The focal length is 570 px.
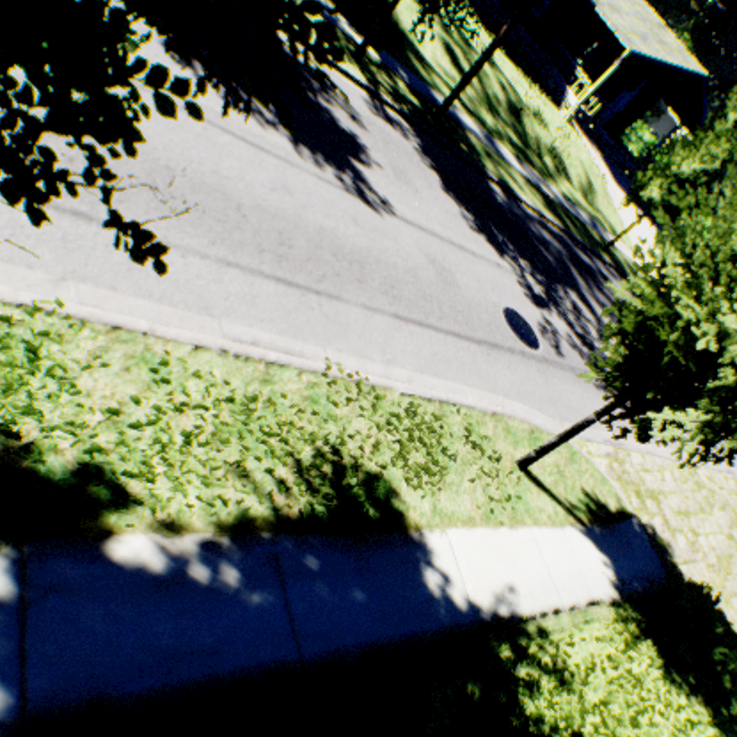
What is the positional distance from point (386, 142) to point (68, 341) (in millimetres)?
9564

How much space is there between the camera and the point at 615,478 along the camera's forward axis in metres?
10.2

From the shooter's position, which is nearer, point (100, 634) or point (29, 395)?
point (100, 634)

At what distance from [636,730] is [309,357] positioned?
5969 millimetres

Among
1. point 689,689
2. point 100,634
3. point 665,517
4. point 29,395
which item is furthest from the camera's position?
point 665,517

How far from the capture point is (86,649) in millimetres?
3598

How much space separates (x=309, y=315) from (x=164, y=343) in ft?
7.26

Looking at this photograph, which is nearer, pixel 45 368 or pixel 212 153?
pixel 45 368

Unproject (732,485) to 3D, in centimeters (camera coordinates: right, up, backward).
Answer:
(1093, -348, -1543)

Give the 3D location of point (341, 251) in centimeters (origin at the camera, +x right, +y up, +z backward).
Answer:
(-33, 168, -882)

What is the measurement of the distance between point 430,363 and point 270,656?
5.17 m

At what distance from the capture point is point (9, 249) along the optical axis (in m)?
5.32

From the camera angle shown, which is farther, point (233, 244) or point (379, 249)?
point (379, 249)

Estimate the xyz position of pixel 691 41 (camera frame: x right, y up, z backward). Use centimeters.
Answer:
(4023, 4005, -7072)

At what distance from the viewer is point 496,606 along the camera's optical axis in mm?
6007

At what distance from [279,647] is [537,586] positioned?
3.73m

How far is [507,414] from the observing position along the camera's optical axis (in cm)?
886

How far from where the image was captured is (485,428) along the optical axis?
8176mm

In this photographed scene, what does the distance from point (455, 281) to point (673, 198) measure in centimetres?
524

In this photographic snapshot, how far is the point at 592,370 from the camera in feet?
24.0

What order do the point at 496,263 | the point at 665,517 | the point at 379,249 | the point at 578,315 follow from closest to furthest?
the point at 379,249 < the point at 665,517 < the point at 496,263 < the point at 578,315

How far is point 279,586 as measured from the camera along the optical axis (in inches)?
182

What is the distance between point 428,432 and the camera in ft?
23.7
